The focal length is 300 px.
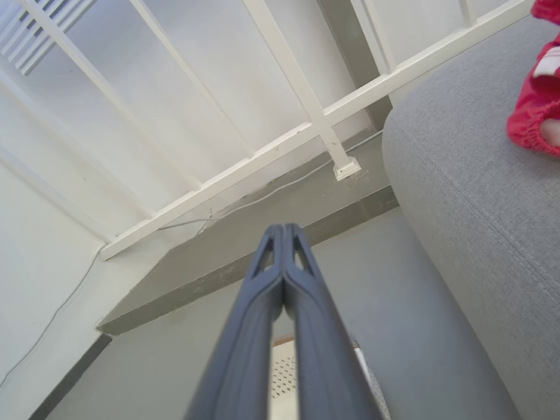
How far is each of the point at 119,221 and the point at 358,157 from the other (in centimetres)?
80.9

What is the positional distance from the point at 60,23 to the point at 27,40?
0.088 m

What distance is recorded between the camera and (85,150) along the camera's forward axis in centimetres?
79.6

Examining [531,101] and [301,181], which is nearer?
[531,101]

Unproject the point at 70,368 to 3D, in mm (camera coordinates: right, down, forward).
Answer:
(-704, 536, 941)

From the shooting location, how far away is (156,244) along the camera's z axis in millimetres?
1083

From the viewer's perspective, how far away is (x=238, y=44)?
83.2 centimetres

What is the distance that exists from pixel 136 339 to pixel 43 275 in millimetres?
349

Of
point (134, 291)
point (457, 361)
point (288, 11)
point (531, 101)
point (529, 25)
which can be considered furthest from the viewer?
point (134, 291)

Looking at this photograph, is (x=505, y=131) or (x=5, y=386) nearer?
(x=505, y=131)

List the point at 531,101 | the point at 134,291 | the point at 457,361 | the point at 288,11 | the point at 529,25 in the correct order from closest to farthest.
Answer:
the point at 531,101
the point at 529,25
the point at 457,361
the point at 288,11
the point at 134,291

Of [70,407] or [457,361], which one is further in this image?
[70,407]

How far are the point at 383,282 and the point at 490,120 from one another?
404 mm

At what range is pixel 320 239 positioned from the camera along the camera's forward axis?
2.557 feet

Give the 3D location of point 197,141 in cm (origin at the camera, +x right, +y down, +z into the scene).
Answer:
(-28.6, -23.6, 100.5)

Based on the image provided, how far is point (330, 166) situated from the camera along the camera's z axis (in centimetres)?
89.0

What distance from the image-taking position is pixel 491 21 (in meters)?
0.607

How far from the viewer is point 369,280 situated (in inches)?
24.85

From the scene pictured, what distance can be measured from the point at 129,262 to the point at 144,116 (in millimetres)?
514

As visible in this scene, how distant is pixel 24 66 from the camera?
685mm

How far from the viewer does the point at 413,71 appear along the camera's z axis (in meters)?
0.668

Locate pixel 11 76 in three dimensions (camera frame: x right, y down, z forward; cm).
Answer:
(-69.3, -34.6, 70.5)

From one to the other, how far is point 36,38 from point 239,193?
0.700 meters
